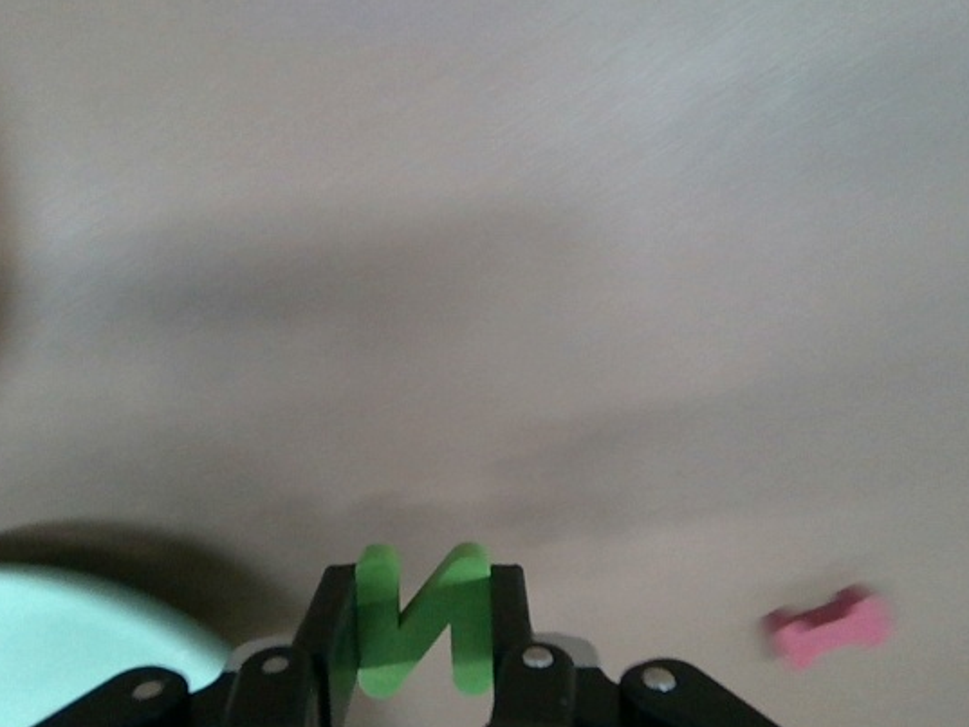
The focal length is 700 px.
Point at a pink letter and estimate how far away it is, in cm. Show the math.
Pixel: (827, 628)
Opposite edges: (768, 646), (888, 606)
Apparent size = sqrt((888 - 768)^2 + (646 - 606)^2) = 126 px
Actual size ≈ 4.1 cm
Depth = focal length * actual size / apparent size = 700 * 4.1 / 126 = 22.8 cm
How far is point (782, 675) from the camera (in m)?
0.23
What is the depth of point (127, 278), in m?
0.20
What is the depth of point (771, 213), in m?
0.19
